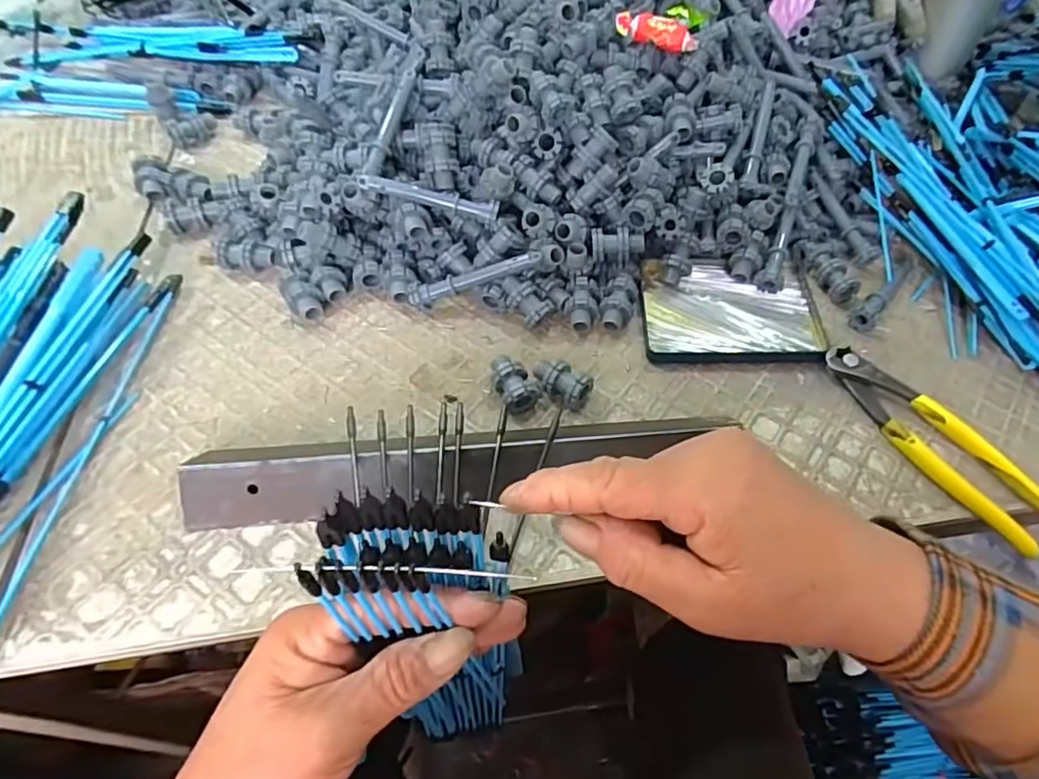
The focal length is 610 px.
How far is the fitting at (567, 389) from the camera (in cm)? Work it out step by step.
Endpoints: (534, 368), (588, 399)
True span ≈ 4.0 cm
Span in the image = √((588 - 534)² + (399 - 368)²) = 62 px
Distance = focal length · true span / span in the image = 610 · 4.0 / 62 = 39.4 cm
